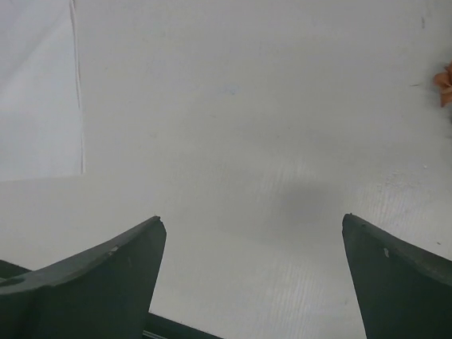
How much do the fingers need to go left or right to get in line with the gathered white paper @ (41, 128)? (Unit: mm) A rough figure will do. About 303 mm left, I think.
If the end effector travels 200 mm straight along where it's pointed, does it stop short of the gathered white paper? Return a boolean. true
